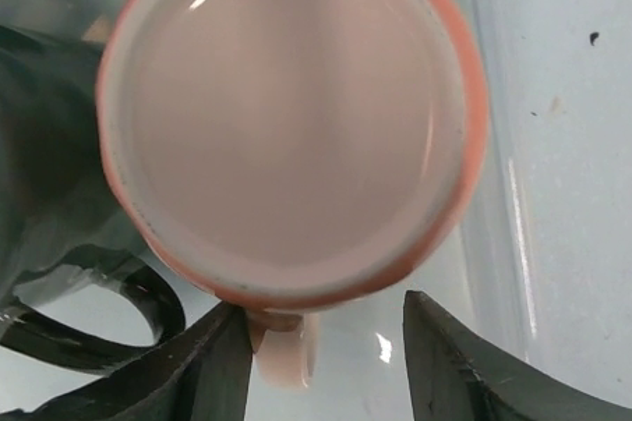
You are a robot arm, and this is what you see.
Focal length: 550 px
[request] Robot, how far are your fingertips from the salmon-pink mug at (290, 116)? No need to be exact. Tell me briefly.
[reply] Right now, the salmon-pink mug at (290, 116) is 6 centimetres from the gripper tips.
